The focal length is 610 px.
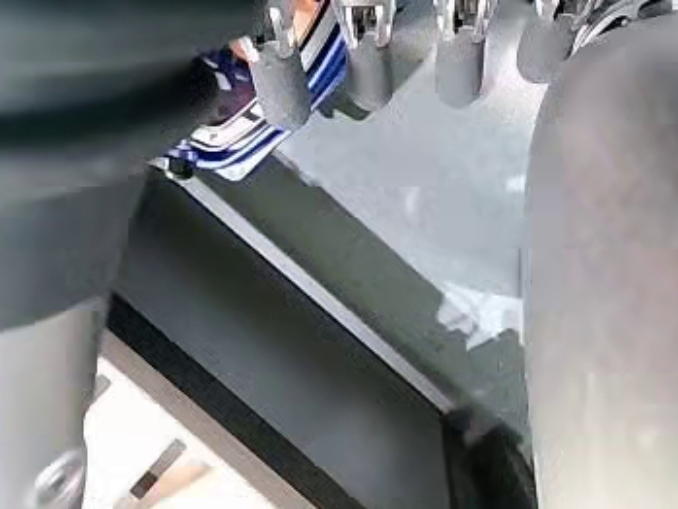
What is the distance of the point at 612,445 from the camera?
7.7cm

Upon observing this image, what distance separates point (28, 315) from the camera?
7.4 cm

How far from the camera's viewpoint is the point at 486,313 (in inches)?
32.18

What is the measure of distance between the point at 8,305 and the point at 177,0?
0.04 m

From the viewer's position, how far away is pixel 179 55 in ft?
0.22

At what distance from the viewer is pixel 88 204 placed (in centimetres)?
7.2

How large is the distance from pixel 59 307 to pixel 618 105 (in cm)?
9.6

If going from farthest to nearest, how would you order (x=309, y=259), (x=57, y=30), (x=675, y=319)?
(x=309, y=259)
(x=675, y=319)
(x=57, y=30)

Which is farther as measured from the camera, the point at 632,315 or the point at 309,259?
the point at 309,259

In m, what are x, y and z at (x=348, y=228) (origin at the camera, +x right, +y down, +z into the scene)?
(0.014, -0.035, 0.827)

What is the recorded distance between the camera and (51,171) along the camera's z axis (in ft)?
0.21

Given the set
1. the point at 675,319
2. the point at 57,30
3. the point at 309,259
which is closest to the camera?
the point at 57,30

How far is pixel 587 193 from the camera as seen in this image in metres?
0.10

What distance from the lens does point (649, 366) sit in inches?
2.99

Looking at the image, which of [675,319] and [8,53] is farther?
[675,319]

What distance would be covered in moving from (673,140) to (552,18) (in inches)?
2.92

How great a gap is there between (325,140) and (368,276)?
0.627 ft

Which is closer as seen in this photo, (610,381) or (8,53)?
(8,53)

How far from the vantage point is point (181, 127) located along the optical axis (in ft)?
0.25

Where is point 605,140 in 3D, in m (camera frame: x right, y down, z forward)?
(0.047, -0.020, 0.105)

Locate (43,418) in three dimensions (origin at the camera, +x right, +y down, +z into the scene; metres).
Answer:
(-0.036, 0.020, 0.082)
